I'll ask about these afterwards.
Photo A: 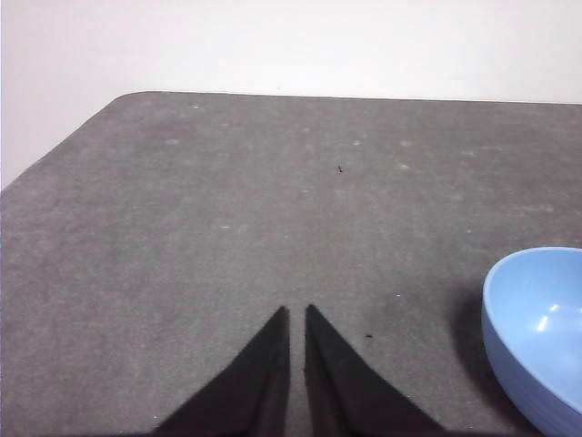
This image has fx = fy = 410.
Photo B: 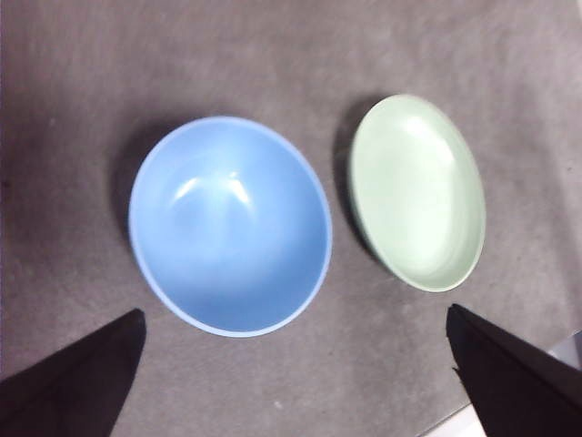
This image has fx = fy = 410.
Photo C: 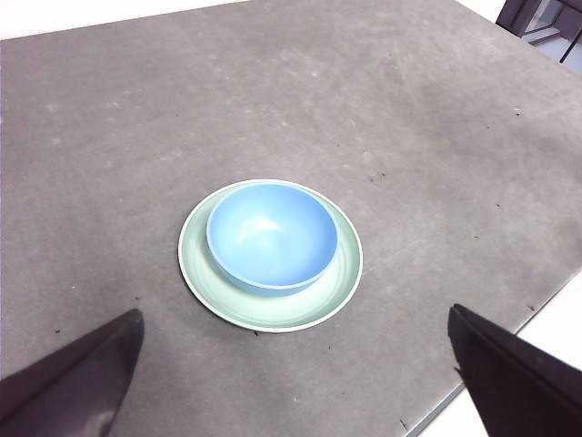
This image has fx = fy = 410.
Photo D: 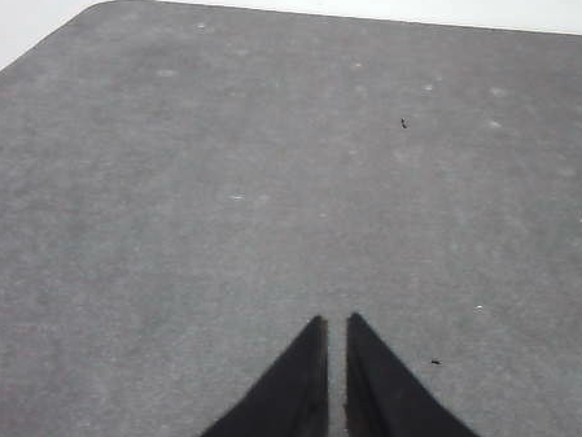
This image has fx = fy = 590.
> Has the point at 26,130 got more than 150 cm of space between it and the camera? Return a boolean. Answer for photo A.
False
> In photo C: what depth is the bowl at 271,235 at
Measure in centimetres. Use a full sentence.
The depth of the bowl at 271,235 is 48.0 cm.
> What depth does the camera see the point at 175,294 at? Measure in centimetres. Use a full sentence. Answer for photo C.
From where the picture was taken, the point at 175,294 is about 42.4 cm away.
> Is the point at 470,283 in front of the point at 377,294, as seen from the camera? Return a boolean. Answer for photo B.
False
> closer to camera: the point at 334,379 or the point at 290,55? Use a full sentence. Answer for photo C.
When the point at 334,379 and the point at 290,55 are compared by distance to the camera, the closer is the point at 334,379.
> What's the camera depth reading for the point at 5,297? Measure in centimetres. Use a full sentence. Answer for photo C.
The distance from the camera to the point at 5,297 comes out to 39.5 cm.
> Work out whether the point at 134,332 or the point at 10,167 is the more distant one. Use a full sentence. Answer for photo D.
As for the point at 134,332 and the point at 10,167, the farther away is the point at 10,167.
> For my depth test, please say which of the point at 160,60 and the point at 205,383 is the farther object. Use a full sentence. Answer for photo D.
Between the point at 160,60 and the point at 205,383, the more distant from the lens is the point at 160,60.
